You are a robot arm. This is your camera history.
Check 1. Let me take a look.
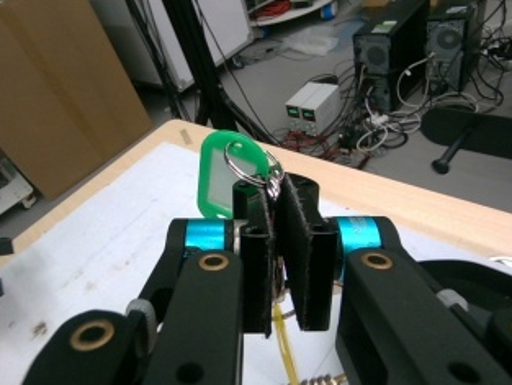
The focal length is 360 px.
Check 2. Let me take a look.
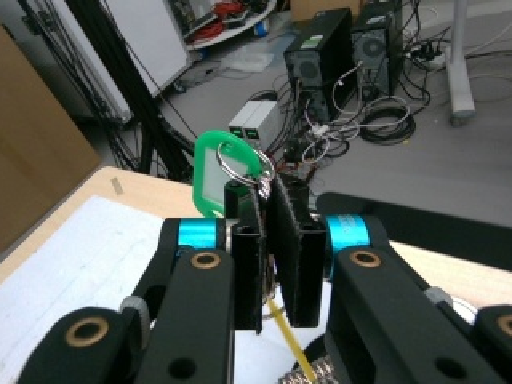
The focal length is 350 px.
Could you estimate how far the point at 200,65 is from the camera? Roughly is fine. 256 cm.
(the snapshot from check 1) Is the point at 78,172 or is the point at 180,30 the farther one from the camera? The point at 78,172.
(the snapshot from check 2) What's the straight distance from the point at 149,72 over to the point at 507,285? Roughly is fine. 218 cm.
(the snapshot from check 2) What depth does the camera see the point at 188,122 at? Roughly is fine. 203 cm.
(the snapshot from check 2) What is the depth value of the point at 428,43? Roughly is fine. 176 cm.
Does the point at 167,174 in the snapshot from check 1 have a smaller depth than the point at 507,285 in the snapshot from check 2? No.
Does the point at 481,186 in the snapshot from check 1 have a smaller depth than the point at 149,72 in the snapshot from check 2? Yes.
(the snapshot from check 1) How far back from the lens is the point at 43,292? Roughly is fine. 46 cm.
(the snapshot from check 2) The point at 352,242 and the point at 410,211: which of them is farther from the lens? The point at 410,211.
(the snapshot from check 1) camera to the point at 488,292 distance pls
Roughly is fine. 31 cm.
